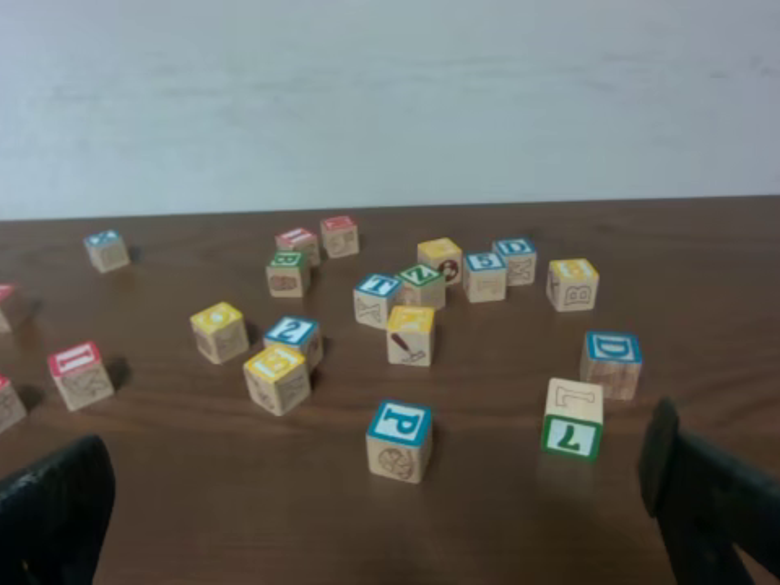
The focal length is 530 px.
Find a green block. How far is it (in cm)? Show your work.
Location: (571, 436)
Opposite edges: (544, 431), (598, 442)
Size in pixels = √((598 − 544)² + (442 − 431)²) = 55 px
Actual size ≈ 2.9 cm
Distance = focal length × actual size ÷ size in pixels = 530 × 2.9 ÷ 55 = 27.9 cm
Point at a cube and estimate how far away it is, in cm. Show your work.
Location: (398, 439)
Opposite edges: (392, 478), (405, 404)
Size in pixels = √((405 − 392)² + (478 − 404)²) = 75 px
Actual size ≈ 4.0 cm
Distance = focal length × actual size ÷ size in pixels = 530 × 4.0 ÷ 75 = 28.3 cm
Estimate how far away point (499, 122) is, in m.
0.527
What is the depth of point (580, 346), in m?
0.376
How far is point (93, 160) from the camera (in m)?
0.590
